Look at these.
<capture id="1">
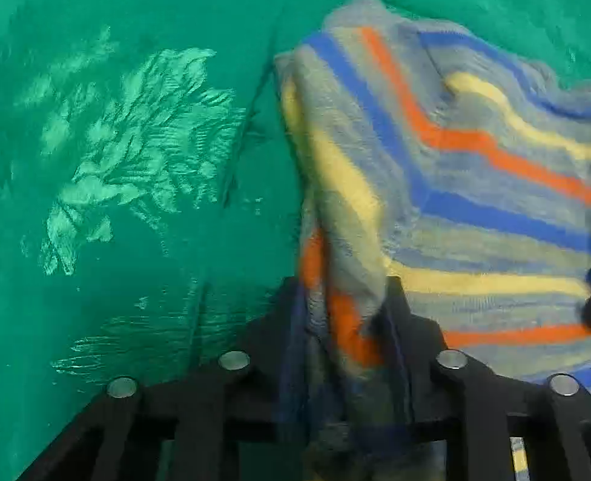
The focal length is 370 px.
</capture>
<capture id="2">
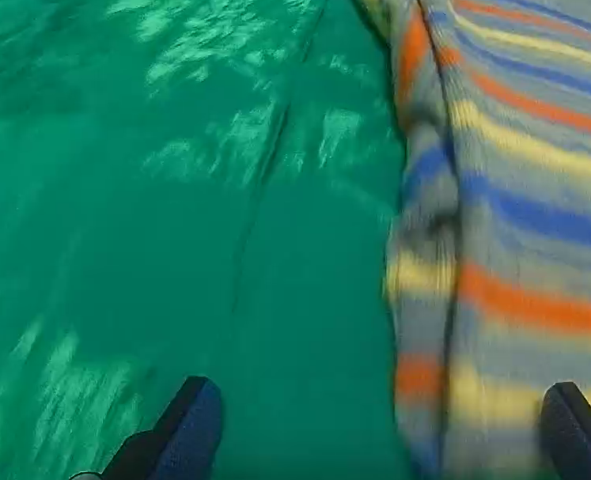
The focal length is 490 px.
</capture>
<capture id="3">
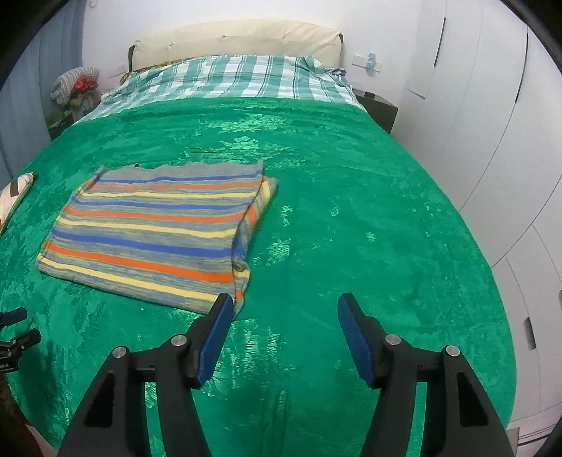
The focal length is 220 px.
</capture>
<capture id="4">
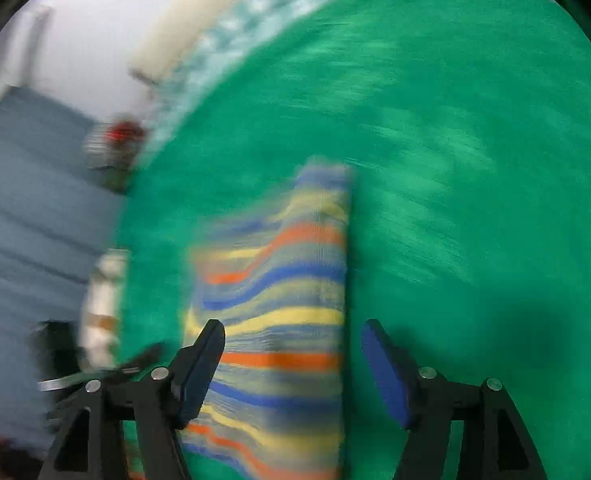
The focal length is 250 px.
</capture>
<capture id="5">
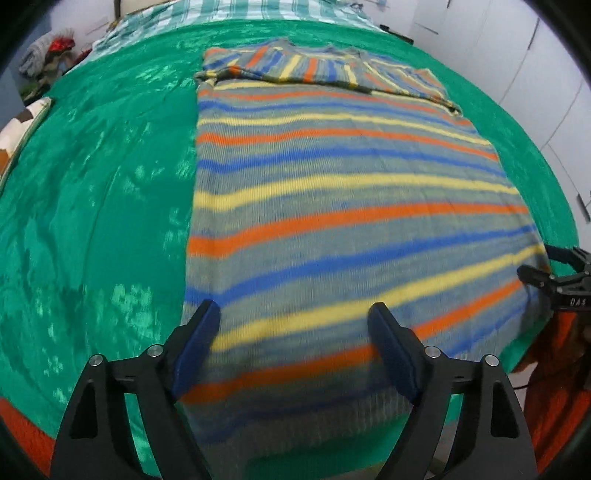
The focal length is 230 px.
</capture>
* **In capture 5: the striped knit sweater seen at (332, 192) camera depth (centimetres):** 13.5
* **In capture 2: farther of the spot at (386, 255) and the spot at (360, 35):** spot at (360, 35)
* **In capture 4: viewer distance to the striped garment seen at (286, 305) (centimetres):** 16.0
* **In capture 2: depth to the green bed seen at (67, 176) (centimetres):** 14.9
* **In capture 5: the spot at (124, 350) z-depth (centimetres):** 8.1
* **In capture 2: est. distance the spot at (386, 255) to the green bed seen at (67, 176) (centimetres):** 10.6
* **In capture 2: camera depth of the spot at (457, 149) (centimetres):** 13.7
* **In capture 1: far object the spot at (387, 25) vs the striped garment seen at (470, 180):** spot at (387, 25)
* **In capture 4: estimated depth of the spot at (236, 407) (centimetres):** 15.6
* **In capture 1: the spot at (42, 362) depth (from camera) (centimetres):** 9.4
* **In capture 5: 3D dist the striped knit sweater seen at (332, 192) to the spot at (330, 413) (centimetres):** 12.4
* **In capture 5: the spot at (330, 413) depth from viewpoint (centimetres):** 8.8
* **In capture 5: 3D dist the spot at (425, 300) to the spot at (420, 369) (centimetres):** 5.8
